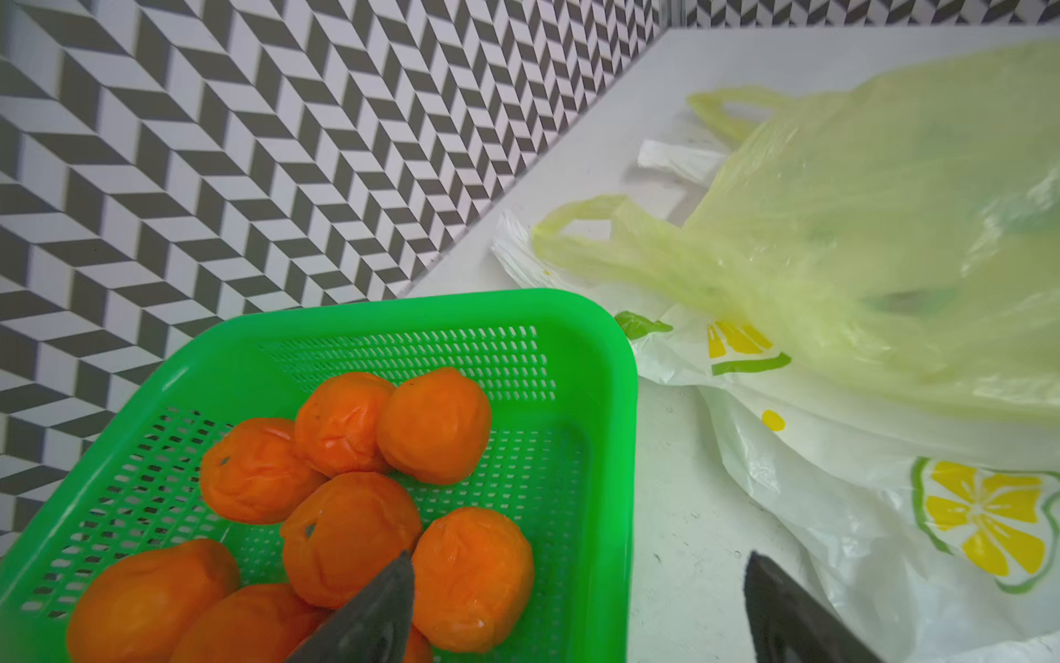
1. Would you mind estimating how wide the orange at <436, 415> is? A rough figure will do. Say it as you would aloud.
seven centimetres
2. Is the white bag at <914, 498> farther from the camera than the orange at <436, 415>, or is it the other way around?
the orange
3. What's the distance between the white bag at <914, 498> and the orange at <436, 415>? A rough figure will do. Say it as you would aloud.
twenty-four centimetres
